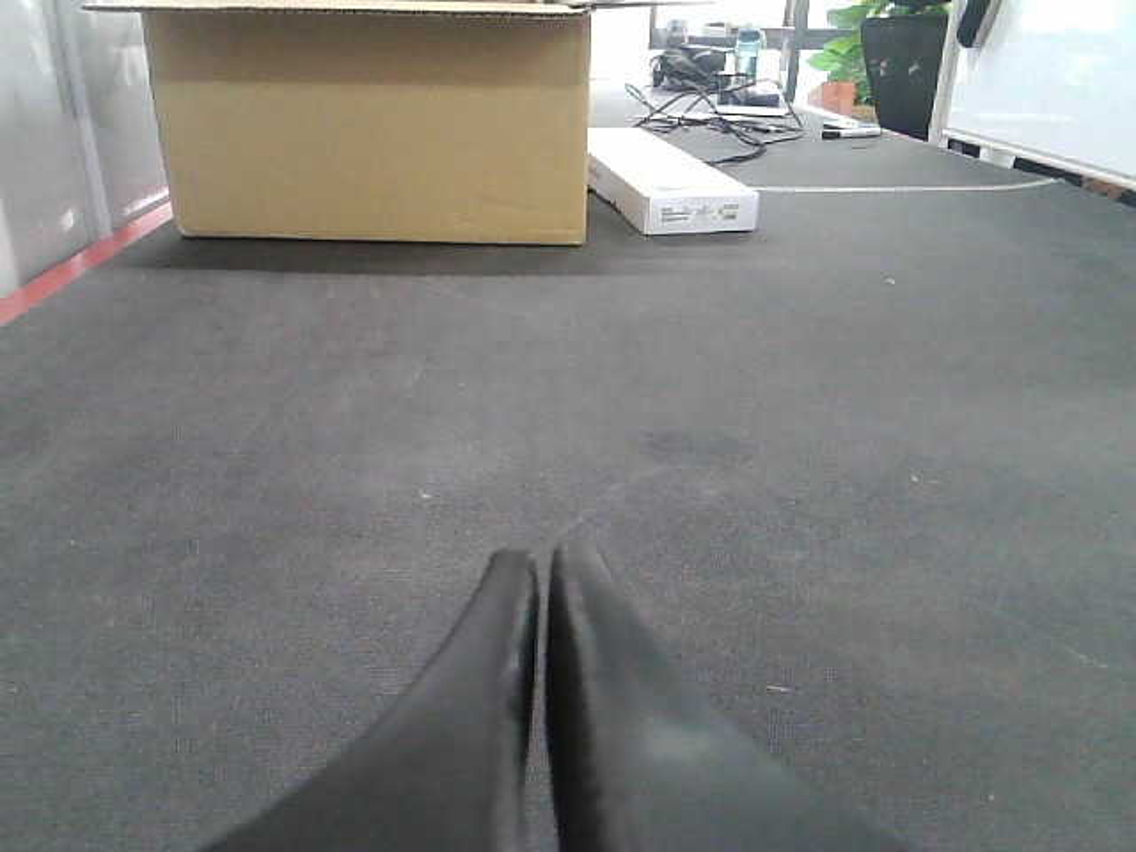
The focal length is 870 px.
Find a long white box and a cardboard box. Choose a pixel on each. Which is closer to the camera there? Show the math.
Long white box: at (664, 190), depth ≈ 105.1 cm
Cardboard box: at (322, 119), depth ≈ 91.9 cm
Comparison: 91.9 < 105.1
Answer: cardboard box
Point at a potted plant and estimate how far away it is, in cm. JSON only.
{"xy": [884, 70], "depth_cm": 291.7}
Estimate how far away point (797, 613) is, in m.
0.39
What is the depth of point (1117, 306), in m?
0.80
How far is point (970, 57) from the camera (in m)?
1.62
